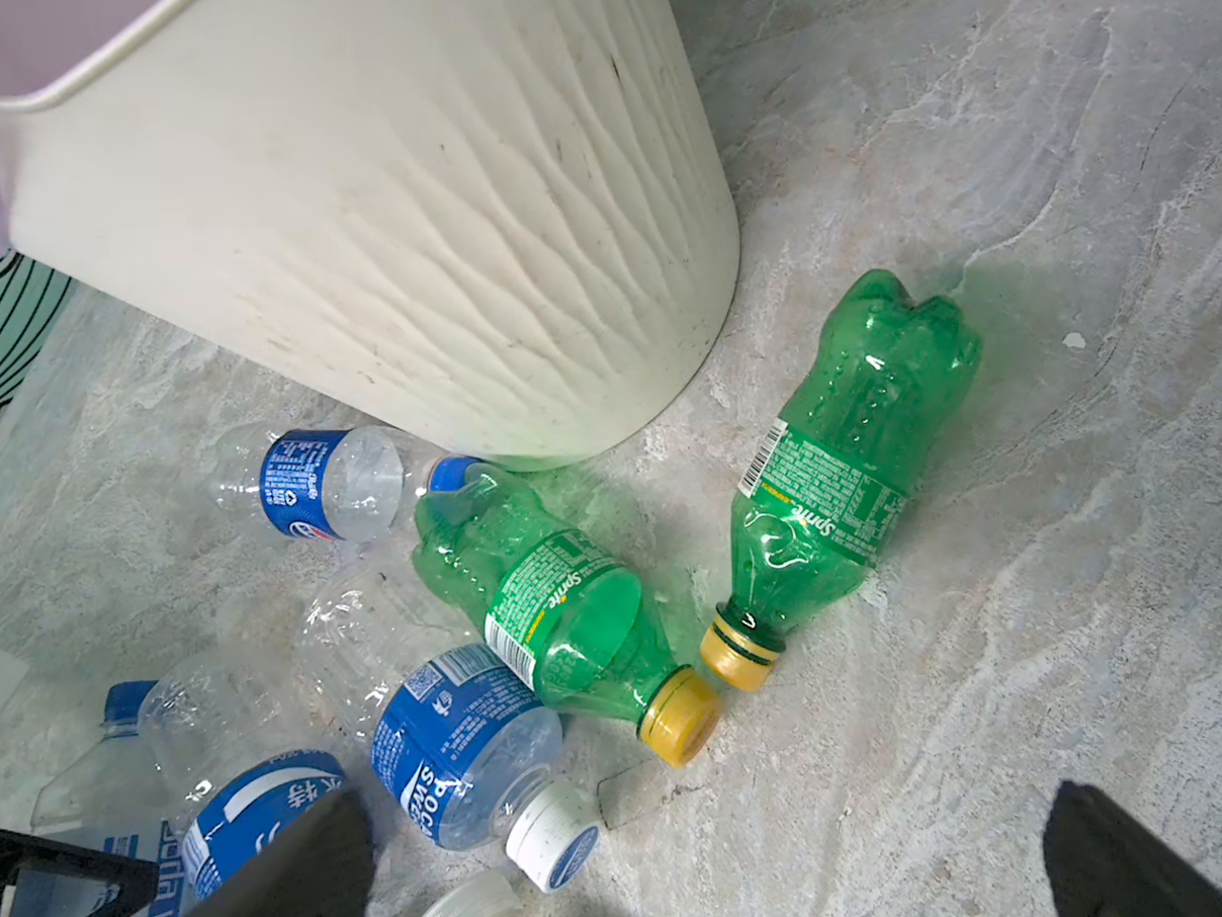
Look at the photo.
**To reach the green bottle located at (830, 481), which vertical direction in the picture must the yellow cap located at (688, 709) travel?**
up

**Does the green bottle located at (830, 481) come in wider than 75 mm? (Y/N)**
N

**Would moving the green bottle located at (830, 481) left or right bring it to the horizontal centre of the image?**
left

